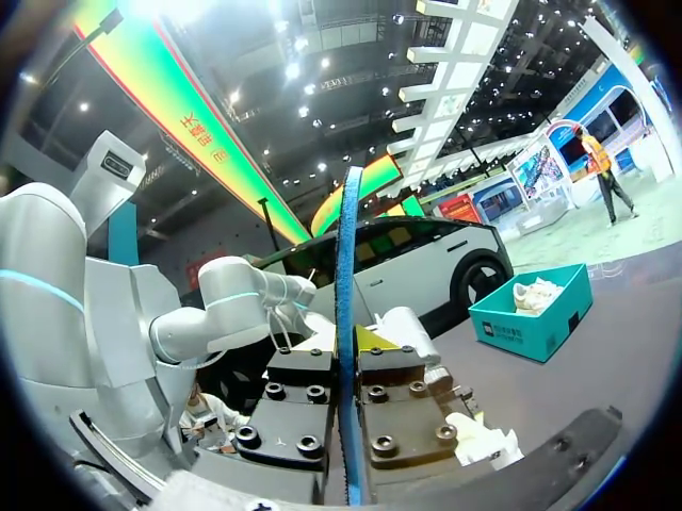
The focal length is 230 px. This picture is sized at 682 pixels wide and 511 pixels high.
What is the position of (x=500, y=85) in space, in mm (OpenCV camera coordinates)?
(5419, -5525, 4859)

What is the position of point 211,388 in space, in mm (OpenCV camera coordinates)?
(-1915, 2072, 2377)

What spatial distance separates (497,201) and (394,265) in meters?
5.694

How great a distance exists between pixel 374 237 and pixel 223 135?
13.327 ft

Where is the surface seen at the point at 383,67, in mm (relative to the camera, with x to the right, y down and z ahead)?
(976, -4382, 4227)

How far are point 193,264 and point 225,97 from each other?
454.2 cm

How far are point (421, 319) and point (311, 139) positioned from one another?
216.95 inches

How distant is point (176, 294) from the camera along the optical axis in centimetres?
51.3

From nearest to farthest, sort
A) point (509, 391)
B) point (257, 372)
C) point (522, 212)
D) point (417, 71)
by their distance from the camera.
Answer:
point (509, 391)
point (257, 372)
point (417, 71)
point (522, 212)

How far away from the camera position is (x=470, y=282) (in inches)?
100.43

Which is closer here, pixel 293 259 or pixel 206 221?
pixel 293 259

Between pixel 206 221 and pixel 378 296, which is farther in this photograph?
pixel 206 221

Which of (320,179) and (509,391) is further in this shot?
(320,179)

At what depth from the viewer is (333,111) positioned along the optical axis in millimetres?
5236

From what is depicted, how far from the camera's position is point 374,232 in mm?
2835

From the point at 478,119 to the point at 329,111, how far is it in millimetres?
5992

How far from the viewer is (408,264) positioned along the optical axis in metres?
2.655

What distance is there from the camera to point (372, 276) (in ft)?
8.689

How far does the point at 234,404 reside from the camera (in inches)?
92.70

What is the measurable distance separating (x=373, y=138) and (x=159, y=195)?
6689 millimetres

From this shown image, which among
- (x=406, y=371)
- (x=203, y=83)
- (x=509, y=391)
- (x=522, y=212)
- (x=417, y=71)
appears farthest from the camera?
(x=522, y=212)

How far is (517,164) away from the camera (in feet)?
17.291

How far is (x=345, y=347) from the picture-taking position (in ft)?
0.317
